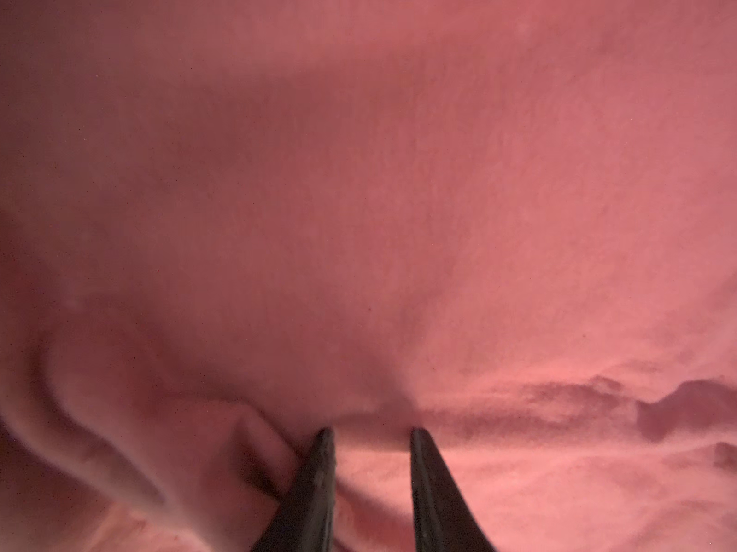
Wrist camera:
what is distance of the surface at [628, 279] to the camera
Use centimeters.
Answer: 8.6 cm
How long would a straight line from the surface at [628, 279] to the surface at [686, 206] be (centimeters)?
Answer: 2.2 cm
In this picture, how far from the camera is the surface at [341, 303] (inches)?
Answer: 3.1 in
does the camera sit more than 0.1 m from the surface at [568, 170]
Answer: nope
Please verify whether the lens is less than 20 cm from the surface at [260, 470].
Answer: yep
